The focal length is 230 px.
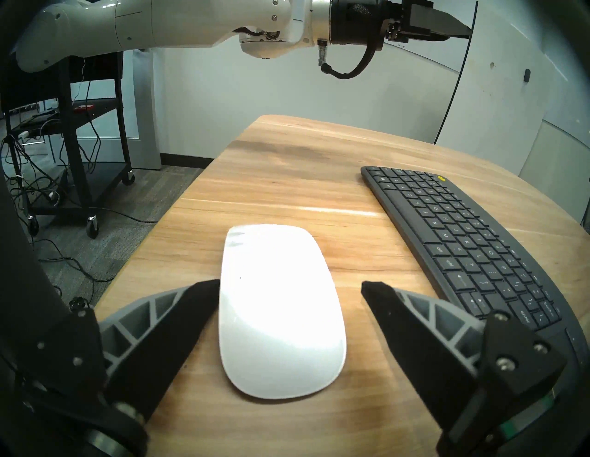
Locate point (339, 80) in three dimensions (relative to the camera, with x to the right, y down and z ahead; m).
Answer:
(0.368, -1.077, 1.608)

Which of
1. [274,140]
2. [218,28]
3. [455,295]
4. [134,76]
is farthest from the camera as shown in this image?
[134,76]

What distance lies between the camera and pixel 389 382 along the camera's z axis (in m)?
0.093

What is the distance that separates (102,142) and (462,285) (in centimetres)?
228.8

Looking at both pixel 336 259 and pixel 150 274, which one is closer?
pixel 150 274

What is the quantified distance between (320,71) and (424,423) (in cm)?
192.1

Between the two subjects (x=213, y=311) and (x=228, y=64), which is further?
(x=228, y=64)

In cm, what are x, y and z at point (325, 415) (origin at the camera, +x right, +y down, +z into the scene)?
(1.4, 7.8, 7.9)

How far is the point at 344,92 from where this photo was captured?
1.659 m

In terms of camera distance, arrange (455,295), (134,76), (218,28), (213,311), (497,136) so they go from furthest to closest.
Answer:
(497,136) > (134,76) > (218,28) > (455,295) > (213,311)

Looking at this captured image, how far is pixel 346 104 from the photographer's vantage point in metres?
1.712

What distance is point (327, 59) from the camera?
1.514m

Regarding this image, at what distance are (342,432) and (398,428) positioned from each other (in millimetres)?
25

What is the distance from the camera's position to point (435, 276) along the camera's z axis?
5.71 inches

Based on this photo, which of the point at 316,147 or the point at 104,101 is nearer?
the point at 316,147

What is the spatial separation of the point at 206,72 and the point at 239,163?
1.681 metres

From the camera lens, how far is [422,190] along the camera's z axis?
0.252m

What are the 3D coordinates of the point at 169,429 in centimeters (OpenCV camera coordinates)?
(-4.5, 7.6, 6.5)

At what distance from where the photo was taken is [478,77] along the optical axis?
1376mm

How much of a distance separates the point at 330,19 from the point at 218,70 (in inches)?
64.44

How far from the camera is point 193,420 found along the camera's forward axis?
0.070 meters

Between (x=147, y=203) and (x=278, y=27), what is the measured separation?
4.803 feet

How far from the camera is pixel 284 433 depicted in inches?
2.84
